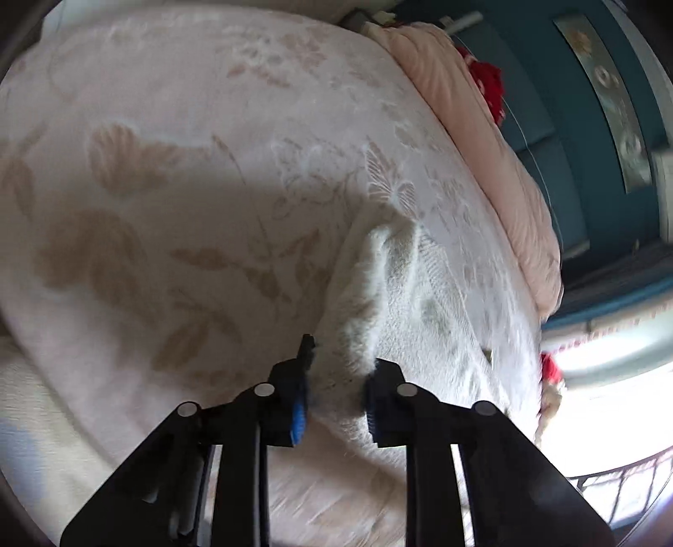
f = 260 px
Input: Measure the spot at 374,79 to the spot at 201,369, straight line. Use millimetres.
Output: 554mm.
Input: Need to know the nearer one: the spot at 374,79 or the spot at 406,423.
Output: The spot at 406,423.
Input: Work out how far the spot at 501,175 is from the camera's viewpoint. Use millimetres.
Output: 758mm.
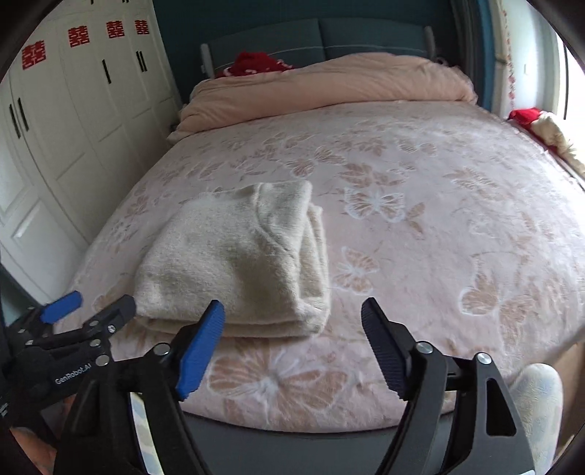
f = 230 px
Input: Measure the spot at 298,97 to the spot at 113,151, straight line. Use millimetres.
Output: 1179mm.
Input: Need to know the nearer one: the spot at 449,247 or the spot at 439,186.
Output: The spot at 449,247.
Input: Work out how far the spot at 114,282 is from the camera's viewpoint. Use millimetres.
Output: 348mm.
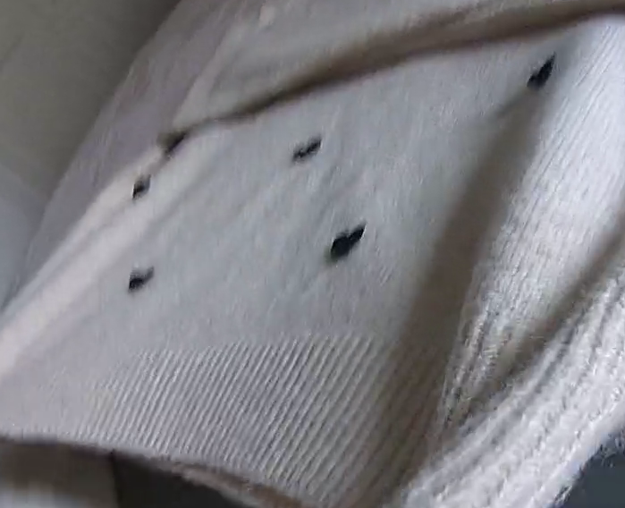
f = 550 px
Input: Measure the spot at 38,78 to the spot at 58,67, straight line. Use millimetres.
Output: 75mm.
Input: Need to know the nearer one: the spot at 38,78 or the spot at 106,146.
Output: The spot at 106,146.
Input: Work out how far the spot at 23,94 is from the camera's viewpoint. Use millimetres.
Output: 1299mm.
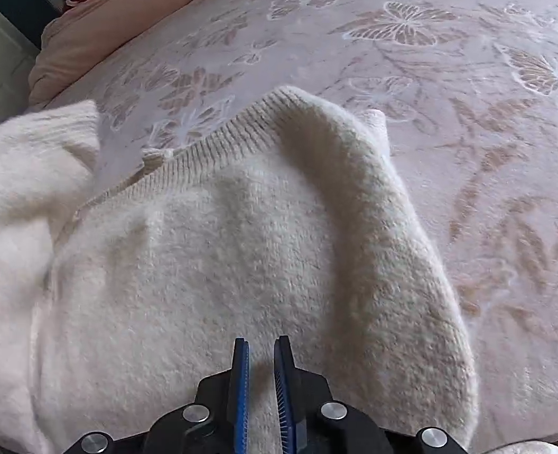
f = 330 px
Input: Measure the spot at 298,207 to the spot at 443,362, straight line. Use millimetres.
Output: 91mm.
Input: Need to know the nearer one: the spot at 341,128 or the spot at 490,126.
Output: The spot at 341,128.
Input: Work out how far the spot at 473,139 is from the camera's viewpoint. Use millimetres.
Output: 179mm.
